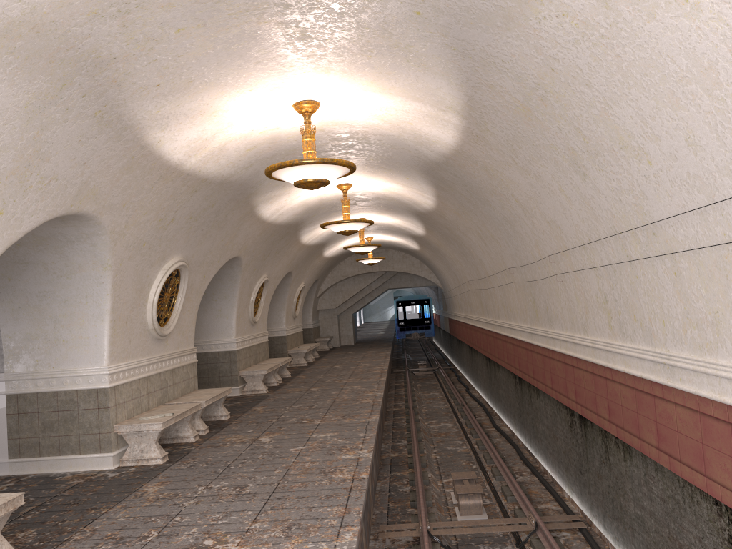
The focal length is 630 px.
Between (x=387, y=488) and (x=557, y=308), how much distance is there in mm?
3802

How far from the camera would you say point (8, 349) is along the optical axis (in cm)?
776

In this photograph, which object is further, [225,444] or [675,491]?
[225,444]

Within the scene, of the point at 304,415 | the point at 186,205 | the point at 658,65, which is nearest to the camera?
the point at 658,65

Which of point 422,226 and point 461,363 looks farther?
point 461,363

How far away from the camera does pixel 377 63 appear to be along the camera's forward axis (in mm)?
5699

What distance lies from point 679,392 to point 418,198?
7.82 m

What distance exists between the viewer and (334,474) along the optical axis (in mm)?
6650

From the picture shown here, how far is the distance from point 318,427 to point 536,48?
662 centimetres

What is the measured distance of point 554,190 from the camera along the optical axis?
20.0 ft

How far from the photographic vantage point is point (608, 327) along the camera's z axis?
609 centimetres

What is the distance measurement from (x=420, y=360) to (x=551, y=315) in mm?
22781

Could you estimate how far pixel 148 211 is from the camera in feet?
24.8

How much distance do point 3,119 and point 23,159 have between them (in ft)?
1.76

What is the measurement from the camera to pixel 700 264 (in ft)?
13.2

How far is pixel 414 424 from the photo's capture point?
13.1 meters

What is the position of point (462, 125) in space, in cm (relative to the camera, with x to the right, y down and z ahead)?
(99, -154, 654)

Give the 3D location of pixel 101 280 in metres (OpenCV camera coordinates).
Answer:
(-3.12, 0.07, 7.48)

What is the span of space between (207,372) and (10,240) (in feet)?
28.3

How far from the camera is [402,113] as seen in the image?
7023 mm

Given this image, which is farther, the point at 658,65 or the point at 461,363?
the point at 461,363

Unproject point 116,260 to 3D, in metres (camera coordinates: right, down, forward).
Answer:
(-2.94, -0.16, 7.45)

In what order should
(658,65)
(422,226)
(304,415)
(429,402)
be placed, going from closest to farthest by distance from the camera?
(658,65)
(304,415)
(422,226)
(429,402)
